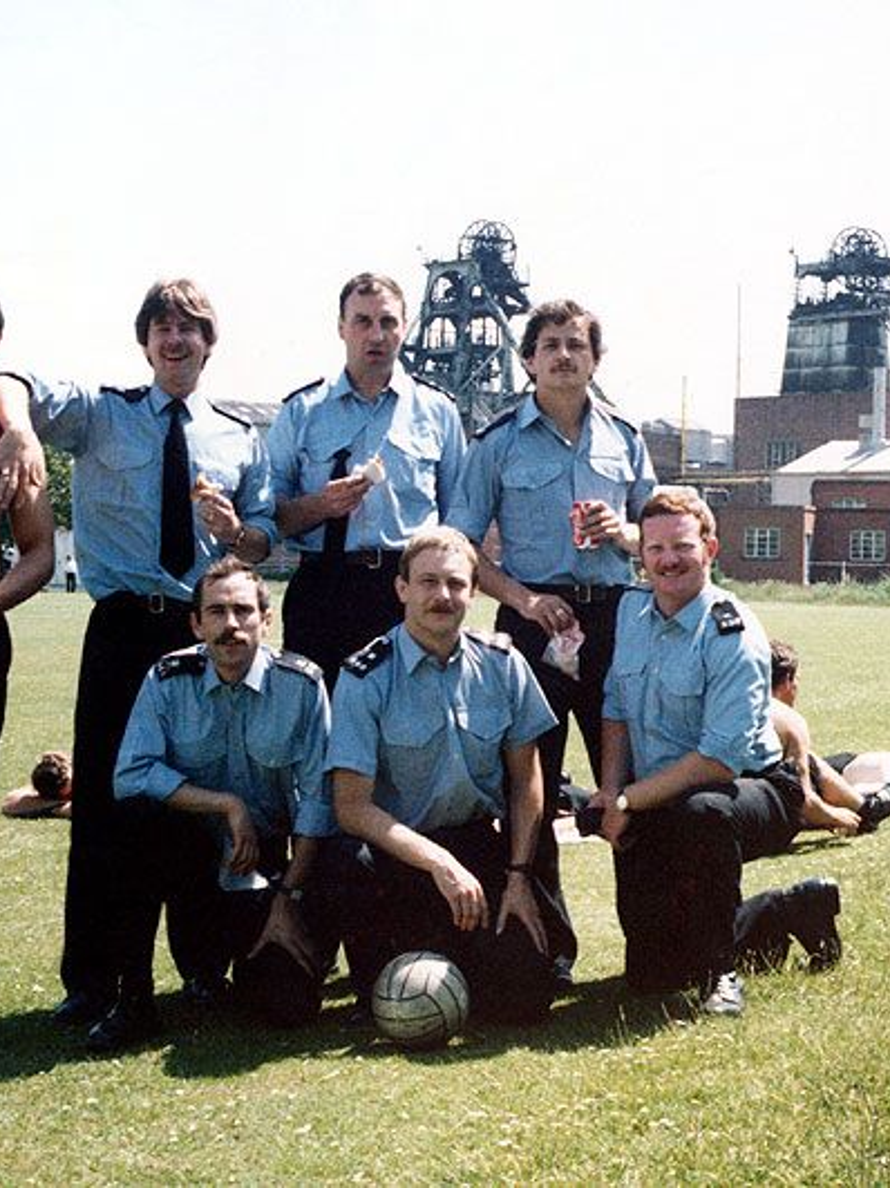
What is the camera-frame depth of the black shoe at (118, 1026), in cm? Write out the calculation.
Opposite edges: (85, 1041), (159, 1014)
True size across the line of sight ≈ 25.0 cm
Size in the image = √((159 - 85)² + (1041 - 1014)²) = 79 px
Focal length ≈ 1600 px
Distance from the camera = focal length × true size / size in the image = 1600 × 25.0 / 79 = 506.3 cm
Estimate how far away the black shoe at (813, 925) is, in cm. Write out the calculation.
Opposite edges: (811, 877), (822, 971)
True size across the line of sight ≈ 33.0 cm
Size in the image = √((822 - 811)² + (971 - 877)²) = 95 px
Distance from the camera = focal length × true size / size in the image = 1600 × 33.0 / 95 = 555.8 cm
